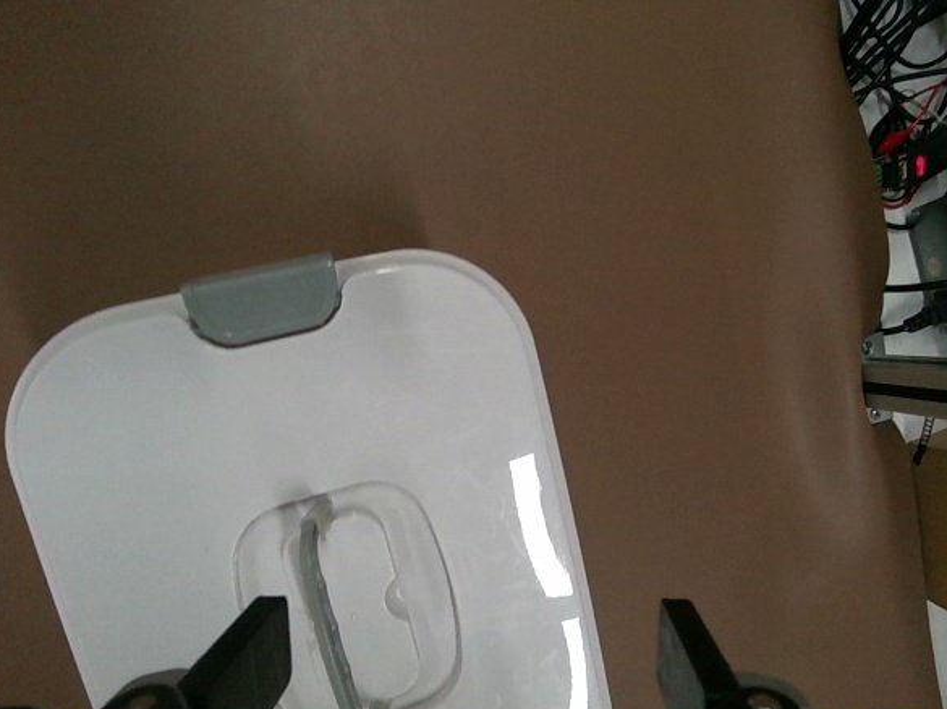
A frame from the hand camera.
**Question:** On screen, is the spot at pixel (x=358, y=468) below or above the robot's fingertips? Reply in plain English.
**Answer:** The spot at pixel (x=358, y=468) appears above the robot's fingertips in the picture.

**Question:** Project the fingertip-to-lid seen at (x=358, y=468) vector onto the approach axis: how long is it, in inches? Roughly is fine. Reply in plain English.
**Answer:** For the fingertips to be even with the lid seen at (x=358, y=468), the arm must advance 5 in.

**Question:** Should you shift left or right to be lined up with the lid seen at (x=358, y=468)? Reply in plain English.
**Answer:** In the photo, the lid seen at (x=358, y=468) is found to the left of the gripper.

